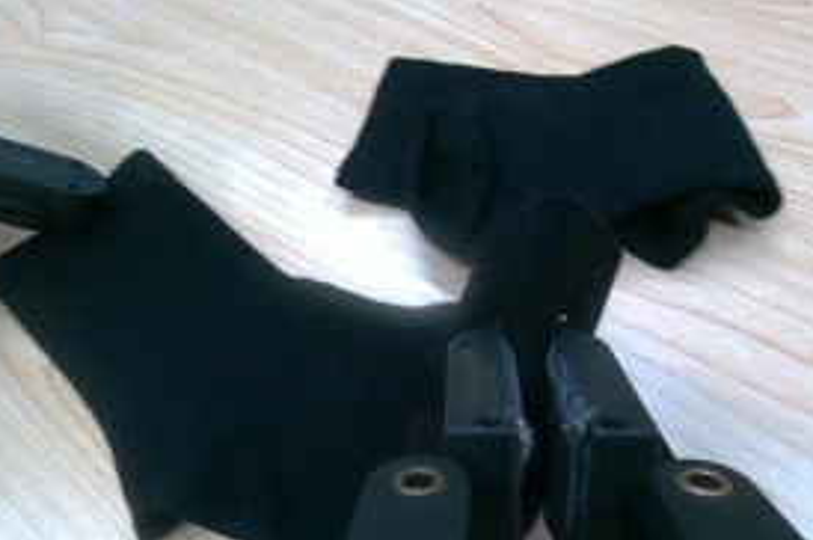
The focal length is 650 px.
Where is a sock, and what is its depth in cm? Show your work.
Position in the image: (624, 137)
Edges: (339, 171), (757, 153)
Apparent size = sqrt((757 - 339)^2 + (171 - 153)^2) = 418 px
Actual size ≈ 13.8 cm
Depth = focal length * actual size / apparent size = 650 * 13.8 / 418 = 21.5 cm
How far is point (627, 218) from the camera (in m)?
0.200
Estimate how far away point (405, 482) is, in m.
0.074
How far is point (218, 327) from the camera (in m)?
0.209
